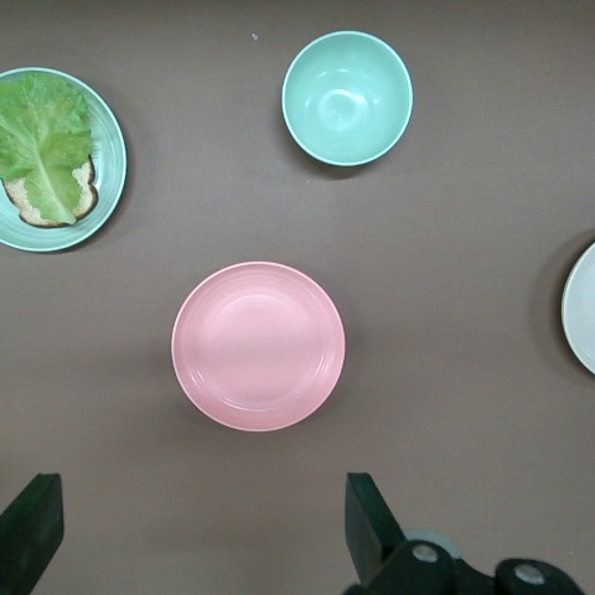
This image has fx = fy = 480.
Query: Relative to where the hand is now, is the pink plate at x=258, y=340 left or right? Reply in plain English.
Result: Confirmed: right.
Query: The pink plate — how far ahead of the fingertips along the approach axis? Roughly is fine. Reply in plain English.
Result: Approximately 404 millimeters.
